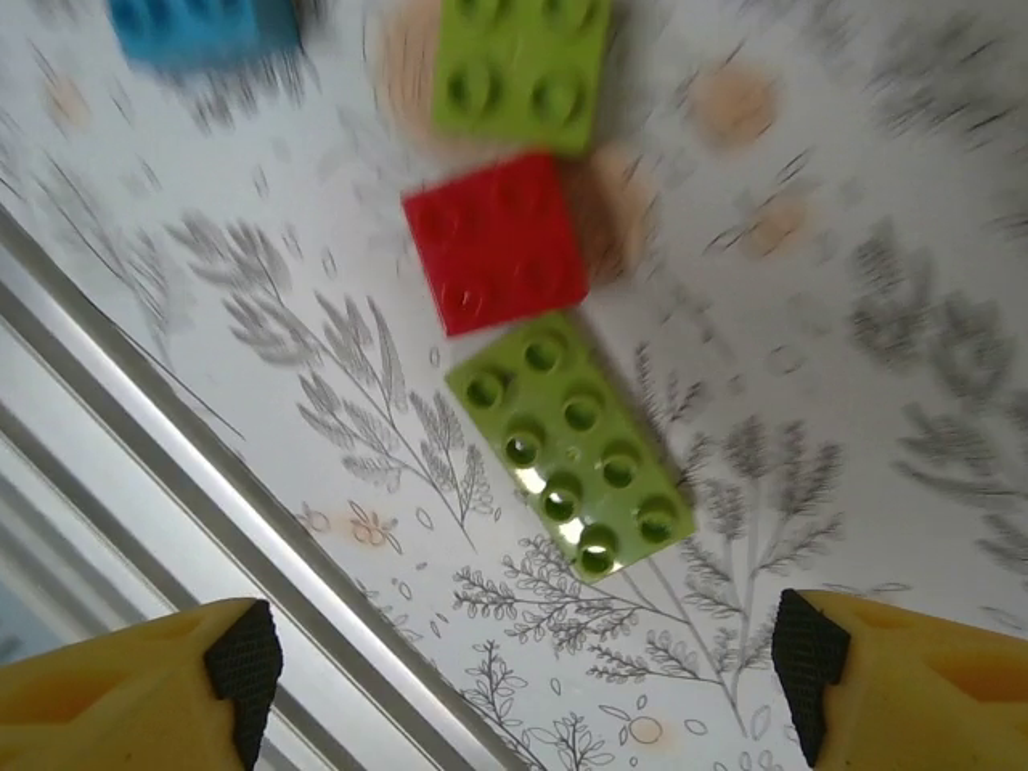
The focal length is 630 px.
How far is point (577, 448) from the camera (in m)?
0.15
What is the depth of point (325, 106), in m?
0.14
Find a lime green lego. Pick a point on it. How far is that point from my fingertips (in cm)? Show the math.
Where the fingertips would meet: at (526, 624), depth ≈ 9.3 cm
Lime green lego: at (537, 394), depth ≈ 14.4 cm
Ahead = object depth − fingertip depth = 14.4 − 9.3 = 5.1 cm
Right of the fingertips ≈ 0.3 cm
Down from the fingertips ≈ -3.3 cm
Straight-line distance = √(ahead² + right² + down²) = √(5.1² + 0.3² + (-3.3)²) = 6.1 cm
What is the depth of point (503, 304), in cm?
13.1
